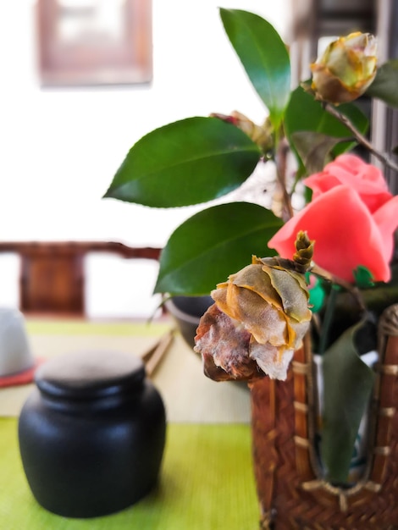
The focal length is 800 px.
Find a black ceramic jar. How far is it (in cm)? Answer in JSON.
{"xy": [91, 434], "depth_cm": 44.4}
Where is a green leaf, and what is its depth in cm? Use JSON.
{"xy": [343, 403], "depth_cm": 37.5}
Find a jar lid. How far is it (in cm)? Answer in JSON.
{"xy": [91, 374], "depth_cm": 46.6}
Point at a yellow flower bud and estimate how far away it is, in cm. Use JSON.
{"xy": [345, 69], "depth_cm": 34.1}
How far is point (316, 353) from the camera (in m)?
0.406
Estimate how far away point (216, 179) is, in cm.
40.5
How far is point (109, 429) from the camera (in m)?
0.449
